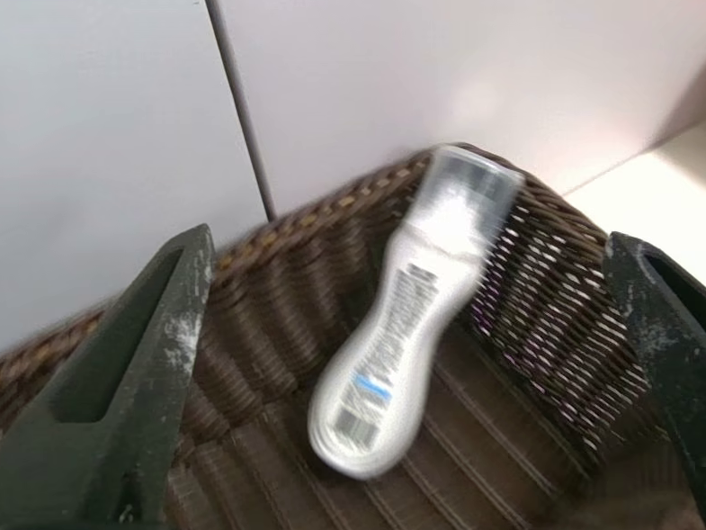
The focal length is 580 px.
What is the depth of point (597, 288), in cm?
25.1
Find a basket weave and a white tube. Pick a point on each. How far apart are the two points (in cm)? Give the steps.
Basket weave: at (538, 484), depth ≈ 28.2 cm
White tube: at (366, 412), depth ≈ 25.8 cm
Offset across the image ≈ 9.4 cm
Depth offset = 28.2 − 25.8 = 2.4 cm
Distance = √(offset across the image² + depth offset²) = √(9.4² + 2.4²) = 9.7 cm
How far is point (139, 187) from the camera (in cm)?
22.3
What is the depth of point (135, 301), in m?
0.10
